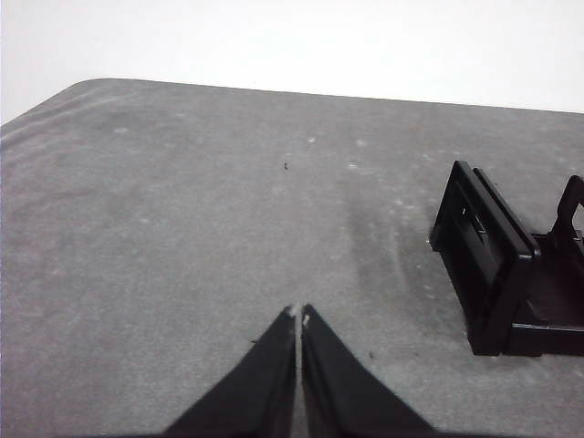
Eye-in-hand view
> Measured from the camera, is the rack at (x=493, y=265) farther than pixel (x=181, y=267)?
no
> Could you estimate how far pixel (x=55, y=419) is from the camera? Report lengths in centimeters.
Somewhere near 21.0cm.
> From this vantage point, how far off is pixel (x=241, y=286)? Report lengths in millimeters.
300mm.
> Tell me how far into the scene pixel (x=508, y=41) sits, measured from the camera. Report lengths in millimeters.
The camera is 636mm from pixel (x=508, y=41).
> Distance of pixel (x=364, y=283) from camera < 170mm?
no
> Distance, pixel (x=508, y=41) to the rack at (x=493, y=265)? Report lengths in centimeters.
It comes to 52.5cm.
